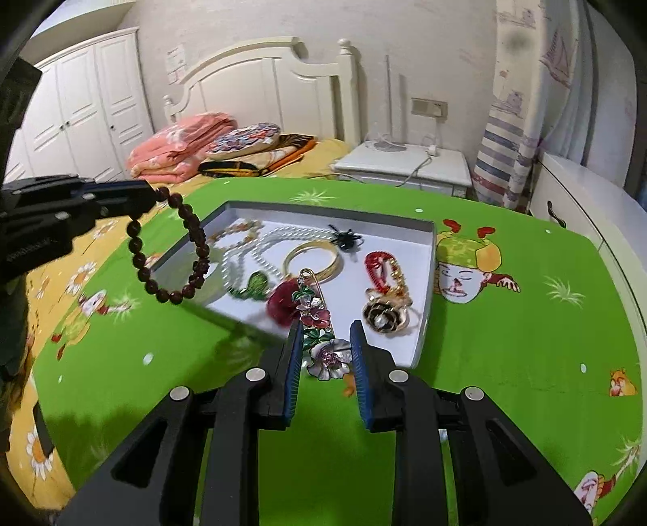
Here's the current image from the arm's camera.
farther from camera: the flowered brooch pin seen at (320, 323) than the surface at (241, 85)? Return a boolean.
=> false
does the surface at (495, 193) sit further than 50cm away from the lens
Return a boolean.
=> true
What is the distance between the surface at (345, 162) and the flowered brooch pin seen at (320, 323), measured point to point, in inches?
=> Roughly 36.4in.
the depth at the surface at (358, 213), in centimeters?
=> Depth: 28.0cm.
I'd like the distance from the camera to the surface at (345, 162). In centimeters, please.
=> That's 93.0cm.
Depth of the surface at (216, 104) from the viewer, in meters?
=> Close to 1.292m.
